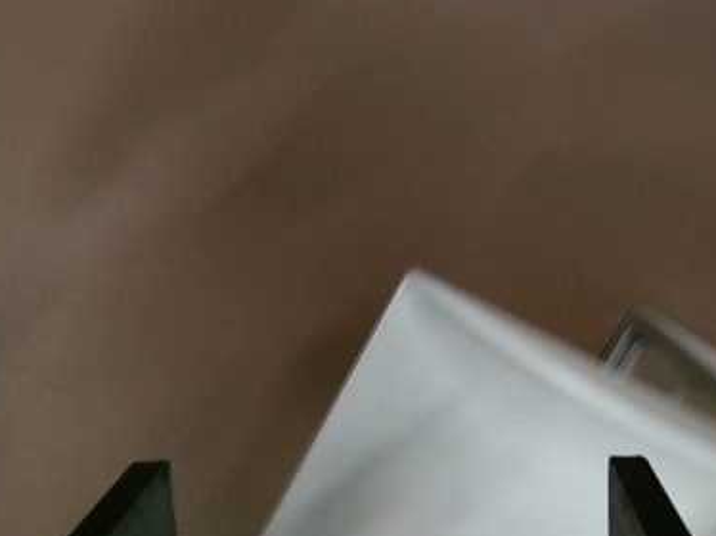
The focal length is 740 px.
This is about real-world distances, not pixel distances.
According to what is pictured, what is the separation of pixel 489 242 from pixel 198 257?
17.3 centimetres

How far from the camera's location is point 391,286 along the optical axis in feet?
1.478

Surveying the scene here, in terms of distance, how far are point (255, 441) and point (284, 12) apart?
261mm

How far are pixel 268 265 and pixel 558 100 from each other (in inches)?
7.73

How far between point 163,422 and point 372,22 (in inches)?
10.75

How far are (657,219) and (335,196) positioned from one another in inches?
7.66

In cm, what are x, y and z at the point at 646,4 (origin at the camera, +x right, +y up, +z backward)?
(16.5, 15.1, -40.0)

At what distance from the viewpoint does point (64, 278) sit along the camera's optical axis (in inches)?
17.99

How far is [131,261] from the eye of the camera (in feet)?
1.484

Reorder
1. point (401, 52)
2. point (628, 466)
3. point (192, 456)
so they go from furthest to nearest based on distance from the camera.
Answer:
point (192, 456), point (401, 52), point (628, 466)

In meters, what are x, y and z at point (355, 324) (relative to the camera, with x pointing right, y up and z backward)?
(-0.001, -0.034, -0.458)

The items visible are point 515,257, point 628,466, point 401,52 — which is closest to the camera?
point 628,466

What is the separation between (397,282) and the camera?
45.0cm

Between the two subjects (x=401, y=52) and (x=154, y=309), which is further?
(x=154, y=309)

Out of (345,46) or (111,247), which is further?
(111,247)

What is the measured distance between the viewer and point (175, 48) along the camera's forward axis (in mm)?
419

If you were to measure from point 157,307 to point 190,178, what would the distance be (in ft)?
0.264

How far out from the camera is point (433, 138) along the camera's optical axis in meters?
0.426

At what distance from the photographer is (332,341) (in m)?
0.461

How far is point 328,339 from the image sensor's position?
0.461m

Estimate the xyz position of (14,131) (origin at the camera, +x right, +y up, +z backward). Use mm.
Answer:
(-193, 78, -435)

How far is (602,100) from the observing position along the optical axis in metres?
0.416

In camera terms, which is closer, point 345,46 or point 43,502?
point 345,46
